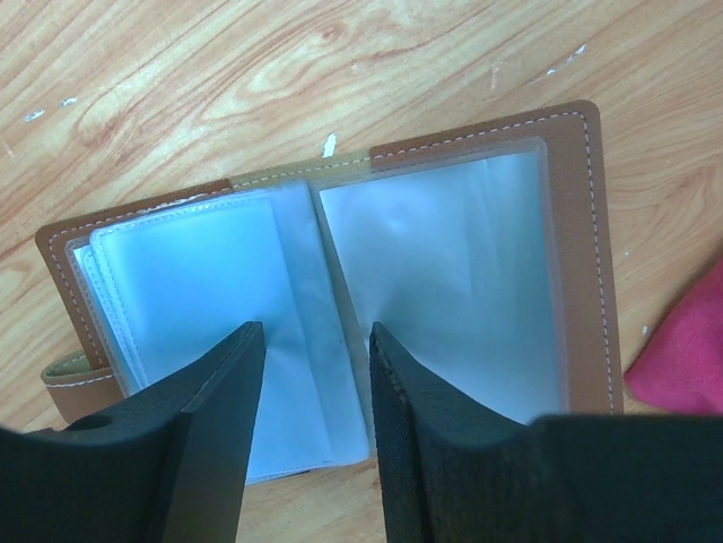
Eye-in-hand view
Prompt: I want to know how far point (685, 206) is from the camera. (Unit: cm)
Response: Roughly 15.7 cm from the viewpoint.

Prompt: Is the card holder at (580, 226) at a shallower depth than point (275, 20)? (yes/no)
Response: No

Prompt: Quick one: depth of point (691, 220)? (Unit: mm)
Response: It's 159 mm away.

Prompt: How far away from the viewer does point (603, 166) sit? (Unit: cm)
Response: 14.9 cm from the camera.

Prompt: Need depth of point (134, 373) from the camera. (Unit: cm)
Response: Depth: 14.9 cm.

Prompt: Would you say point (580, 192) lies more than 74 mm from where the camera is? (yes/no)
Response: Yes

